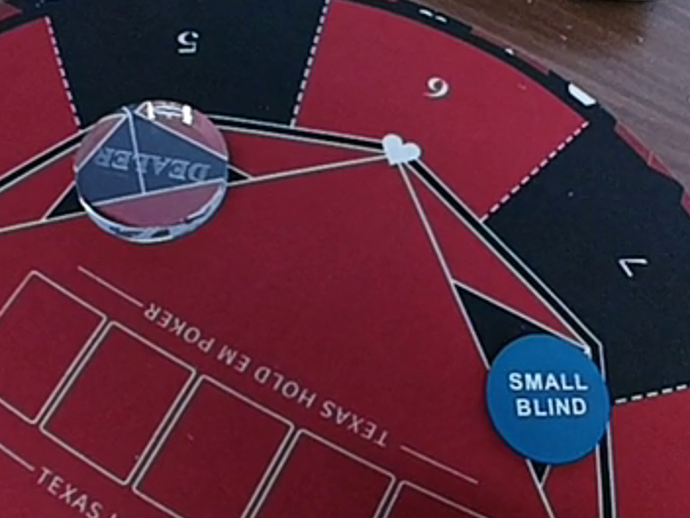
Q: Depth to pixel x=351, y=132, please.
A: The depth is 10.8 inches.
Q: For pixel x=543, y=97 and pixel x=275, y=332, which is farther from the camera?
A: It would be pixel x=543, y=97.
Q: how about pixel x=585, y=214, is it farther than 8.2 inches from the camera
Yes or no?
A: yes
